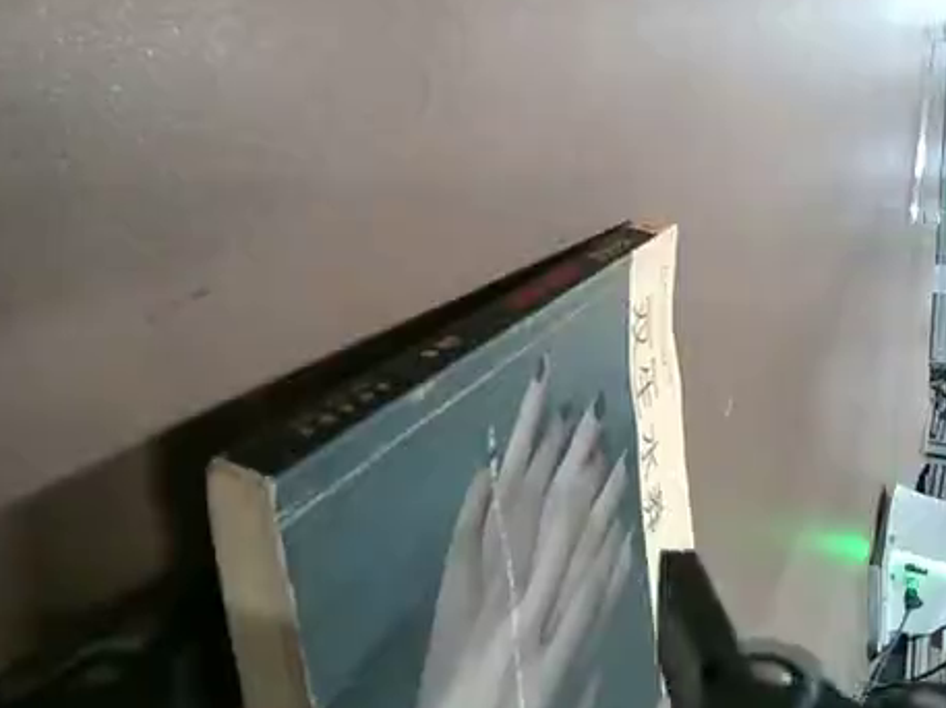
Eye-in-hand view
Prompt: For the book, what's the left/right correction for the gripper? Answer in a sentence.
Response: It's 0.4 cm left.

